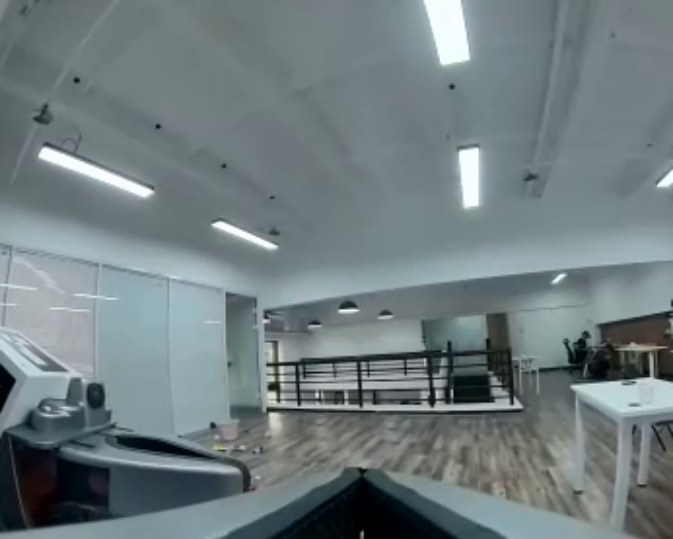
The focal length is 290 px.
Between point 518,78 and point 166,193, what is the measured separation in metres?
4.67

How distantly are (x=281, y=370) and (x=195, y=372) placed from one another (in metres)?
1.77

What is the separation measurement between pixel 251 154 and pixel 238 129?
1.517 ft

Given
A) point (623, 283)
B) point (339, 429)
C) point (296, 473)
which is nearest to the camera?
point (296, 473)

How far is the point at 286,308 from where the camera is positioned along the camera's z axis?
5.75m

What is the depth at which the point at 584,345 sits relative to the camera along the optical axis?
4455 mm

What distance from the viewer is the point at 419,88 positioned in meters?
2.83

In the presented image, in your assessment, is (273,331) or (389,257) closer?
(389,257)

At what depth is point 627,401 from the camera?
0.91 m

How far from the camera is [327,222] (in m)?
5.54

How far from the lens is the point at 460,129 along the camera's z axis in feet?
10.75

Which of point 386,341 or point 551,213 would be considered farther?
point 386,341

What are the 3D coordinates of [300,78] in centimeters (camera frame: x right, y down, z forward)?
(-37.4, -191.0, 280.5)

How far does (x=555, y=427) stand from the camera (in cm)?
253.7

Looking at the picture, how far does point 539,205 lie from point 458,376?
3.23 metres

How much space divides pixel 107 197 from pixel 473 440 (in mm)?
5435

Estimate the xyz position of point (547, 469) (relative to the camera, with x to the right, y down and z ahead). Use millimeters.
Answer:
(1685, 1530, 1635)

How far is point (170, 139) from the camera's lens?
338.8 centimetres

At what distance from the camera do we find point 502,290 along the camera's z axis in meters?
5.20

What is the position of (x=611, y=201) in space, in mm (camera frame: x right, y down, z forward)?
(4351, -1330, 3673)

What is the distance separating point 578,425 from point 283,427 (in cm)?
378.2

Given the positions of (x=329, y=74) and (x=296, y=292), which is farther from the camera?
(x=296, y=292)

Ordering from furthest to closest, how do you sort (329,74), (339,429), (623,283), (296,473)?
(623,283), (339,429), (329,74), (296,473)
